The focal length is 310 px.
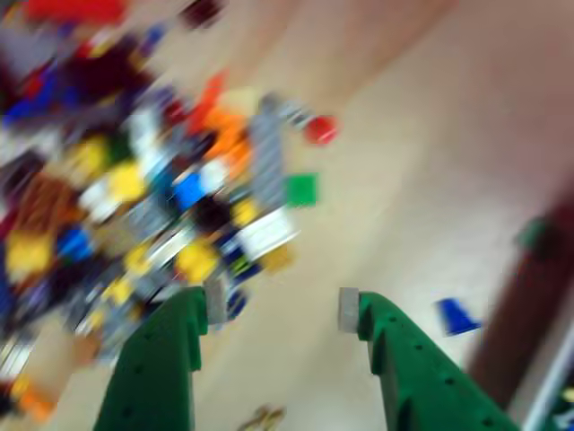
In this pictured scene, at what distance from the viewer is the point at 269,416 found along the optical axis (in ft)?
0.71

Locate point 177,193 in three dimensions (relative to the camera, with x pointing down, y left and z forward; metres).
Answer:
(-0.019, 0.077, 0.223)

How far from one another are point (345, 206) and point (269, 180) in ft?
0.20

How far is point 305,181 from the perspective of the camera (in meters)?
0.23

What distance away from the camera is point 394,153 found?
23.5 centimetres

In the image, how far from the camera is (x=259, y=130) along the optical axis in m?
0.23

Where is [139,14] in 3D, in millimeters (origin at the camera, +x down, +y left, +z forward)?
(-159, 113, 241)

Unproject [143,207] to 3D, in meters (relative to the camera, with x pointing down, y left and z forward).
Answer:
(-0.009, 0.101, 0.222)

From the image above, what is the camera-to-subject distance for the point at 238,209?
8.85 inches

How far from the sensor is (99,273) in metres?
0.22

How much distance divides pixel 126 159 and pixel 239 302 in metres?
0.13

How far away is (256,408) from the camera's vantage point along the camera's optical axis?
21.9cm

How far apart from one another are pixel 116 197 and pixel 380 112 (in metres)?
0.20

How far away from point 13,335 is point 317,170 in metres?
0.24

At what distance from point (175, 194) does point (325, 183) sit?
10.9 cm

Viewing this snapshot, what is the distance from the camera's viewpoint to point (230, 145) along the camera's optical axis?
226 mm

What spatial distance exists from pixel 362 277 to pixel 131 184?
0.18m

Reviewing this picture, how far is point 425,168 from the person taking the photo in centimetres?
23.4
